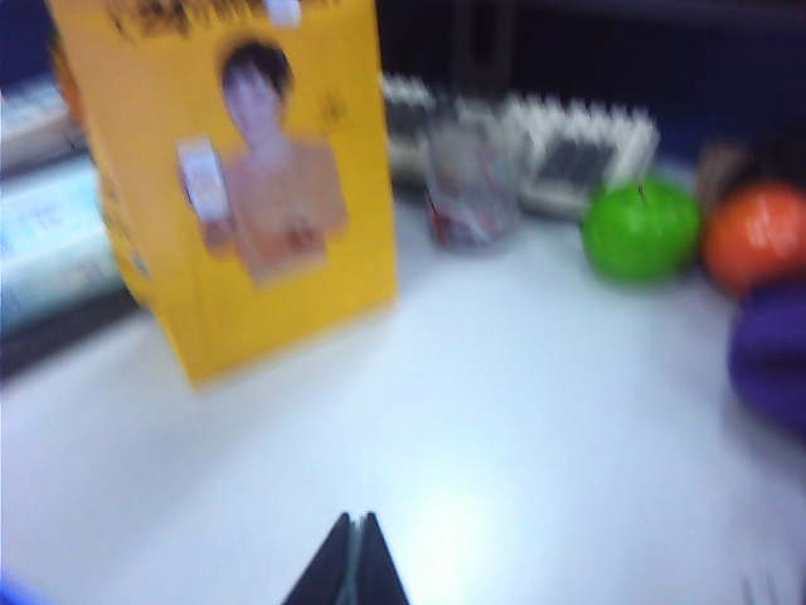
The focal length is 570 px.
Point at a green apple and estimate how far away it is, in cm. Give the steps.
Pixel: (642, 226)
Edge pixels: (631, 182), (653, 279)
Size in the image = sqrt((653 - 631)^2 + (279 - 182)^2) = 99 px
Real size ≈ 7.1 cm
Depth = focal length * real size / size in the image = 570 * 7.1 / 99 = 40.9 cm
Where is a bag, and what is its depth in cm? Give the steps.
Pixel: (236, 132)
Edge pixels: (102, 192), (386, 167)
Size in the image = sqrt((386 - 102)^2 + (192 - 167)^2) = 285 px
Real size ≈ 15.4 cm
Depth = focal length * real size / size in the image = 570 * 15.4 / 285 = 30.8 cm
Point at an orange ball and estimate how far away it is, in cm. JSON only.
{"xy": [753, 242], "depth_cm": 37.6}
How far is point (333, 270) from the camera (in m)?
0.361
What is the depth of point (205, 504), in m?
0.291
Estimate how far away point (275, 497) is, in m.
0.294
